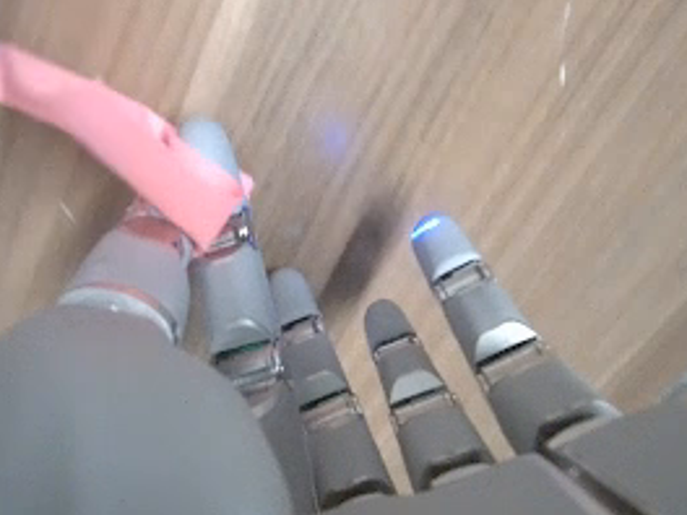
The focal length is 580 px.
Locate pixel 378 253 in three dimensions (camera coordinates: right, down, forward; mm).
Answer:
(11, 0, 223)

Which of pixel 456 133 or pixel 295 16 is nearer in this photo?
pixel 295 16

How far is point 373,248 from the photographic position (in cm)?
22.0

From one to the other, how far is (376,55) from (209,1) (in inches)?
2.04

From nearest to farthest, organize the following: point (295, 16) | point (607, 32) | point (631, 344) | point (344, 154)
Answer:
1. point (295, 16)
2. point (344, 154)
3. point (607, 32)
4. point (631, 344)

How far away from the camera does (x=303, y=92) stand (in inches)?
6.95

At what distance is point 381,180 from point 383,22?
0.151ft

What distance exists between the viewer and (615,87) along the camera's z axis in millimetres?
232

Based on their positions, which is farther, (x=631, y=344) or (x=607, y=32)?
(x=631, y=344)

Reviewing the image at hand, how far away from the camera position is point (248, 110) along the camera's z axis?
171 mm

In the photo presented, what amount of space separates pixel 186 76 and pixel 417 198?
0.094 metres

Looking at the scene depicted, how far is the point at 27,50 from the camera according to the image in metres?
0.136

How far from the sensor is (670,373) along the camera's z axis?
1.244 feet

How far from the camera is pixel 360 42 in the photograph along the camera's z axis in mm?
178

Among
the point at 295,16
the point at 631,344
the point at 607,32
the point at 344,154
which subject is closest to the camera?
the point at 295,16

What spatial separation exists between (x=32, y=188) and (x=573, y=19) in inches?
6.70

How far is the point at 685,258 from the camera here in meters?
0.314

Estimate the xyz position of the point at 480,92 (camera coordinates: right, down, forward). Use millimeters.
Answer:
(40, -46, 206)

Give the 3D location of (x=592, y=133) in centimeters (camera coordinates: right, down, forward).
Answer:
(8.6, -3.8, 24.0)

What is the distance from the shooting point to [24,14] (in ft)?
0.436

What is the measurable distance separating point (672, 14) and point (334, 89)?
0.390ft
